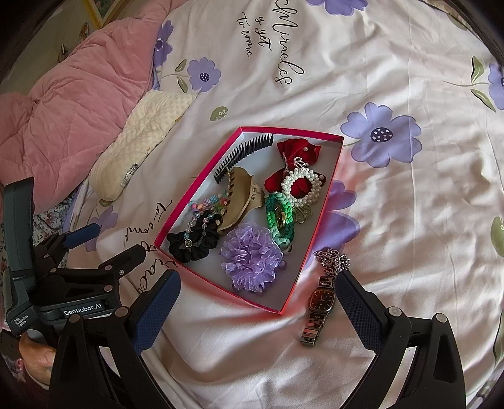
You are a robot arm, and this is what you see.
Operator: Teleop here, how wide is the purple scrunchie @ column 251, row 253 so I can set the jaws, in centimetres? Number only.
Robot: 6.6
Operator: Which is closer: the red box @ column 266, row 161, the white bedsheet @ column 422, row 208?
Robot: white bedsheet
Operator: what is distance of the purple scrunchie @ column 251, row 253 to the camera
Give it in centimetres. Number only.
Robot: 22.0
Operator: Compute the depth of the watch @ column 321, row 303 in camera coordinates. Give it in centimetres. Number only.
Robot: 19.0
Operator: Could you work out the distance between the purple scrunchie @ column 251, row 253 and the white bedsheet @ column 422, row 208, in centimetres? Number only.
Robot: 24.4
